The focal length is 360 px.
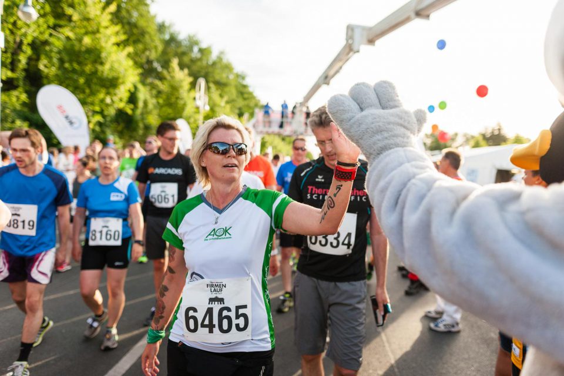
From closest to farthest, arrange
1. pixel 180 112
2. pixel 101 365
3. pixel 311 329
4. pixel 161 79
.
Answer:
pixel 311 329, pixel 101 365, pixel 180 112, pixel 161 79

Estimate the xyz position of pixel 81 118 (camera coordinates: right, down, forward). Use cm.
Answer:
(-659, -227, 1189)

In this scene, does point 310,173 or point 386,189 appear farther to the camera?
point 310,173

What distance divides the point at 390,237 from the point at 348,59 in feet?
16.3

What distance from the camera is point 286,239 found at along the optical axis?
5.29 m

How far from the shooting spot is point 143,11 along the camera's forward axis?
31.1 m

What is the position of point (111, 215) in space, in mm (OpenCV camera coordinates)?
(-1894, 303, 4016)

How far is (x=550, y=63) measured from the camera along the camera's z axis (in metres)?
0.77

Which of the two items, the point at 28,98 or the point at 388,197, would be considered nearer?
the point at 388,197

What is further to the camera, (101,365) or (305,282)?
(101,365)

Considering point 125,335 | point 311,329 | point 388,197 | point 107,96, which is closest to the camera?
point 388,197

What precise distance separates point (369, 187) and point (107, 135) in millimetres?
27359

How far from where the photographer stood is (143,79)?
38.0 m

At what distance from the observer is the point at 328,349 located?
8.85 ft

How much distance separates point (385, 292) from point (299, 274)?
68cm

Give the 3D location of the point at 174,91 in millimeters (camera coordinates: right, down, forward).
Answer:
(-7880, -7103, 26594)

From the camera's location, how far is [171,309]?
7.19ft

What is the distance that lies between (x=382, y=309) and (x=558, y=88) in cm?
231

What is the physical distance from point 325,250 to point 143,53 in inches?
1440

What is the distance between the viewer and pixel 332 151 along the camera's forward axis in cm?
279

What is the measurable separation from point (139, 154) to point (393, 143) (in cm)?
1082

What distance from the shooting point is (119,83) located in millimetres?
19047

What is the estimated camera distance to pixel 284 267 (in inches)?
192
